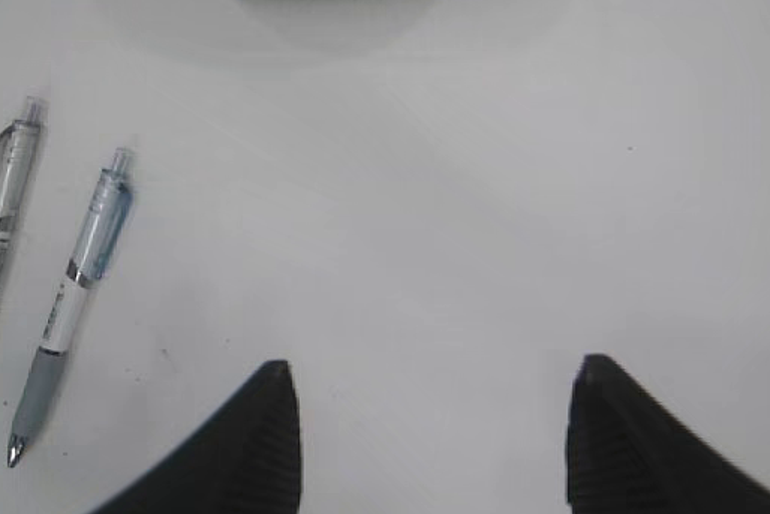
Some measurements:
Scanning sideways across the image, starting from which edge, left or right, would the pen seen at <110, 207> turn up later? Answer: right
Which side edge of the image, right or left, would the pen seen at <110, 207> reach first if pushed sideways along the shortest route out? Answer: left
